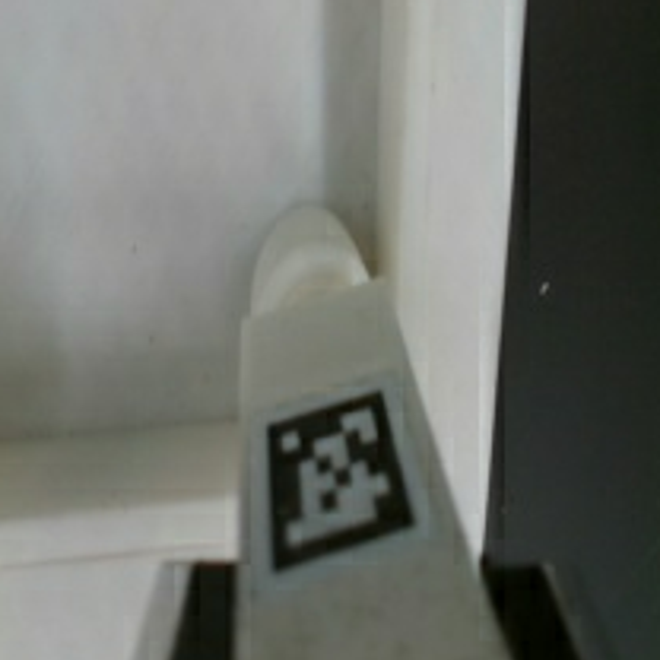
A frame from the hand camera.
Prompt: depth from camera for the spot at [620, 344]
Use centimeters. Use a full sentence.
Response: From the viewpoint of this photo, the spot at [620, 344] is 16.5 centimeters away.

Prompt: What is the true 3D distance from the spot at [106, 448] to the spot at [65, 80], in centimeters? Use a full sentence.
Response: Going straight from the spot at [106, 448] to the spot at [65, 80] covers 5.5 centimeters.

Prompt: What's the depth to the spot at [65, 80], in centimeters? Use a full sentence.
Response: The spot at [65, 80] sits 12.6 centimeters from the camera.

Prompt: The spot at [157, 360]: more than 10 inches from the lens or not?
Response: No

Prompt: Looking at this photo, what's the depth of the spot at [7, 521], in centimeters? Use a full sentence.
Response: The camera sees the spot at [7, 521] at a depth of 12.0 centimeters.

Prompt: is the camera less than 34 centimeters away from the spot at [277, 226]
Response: Yes

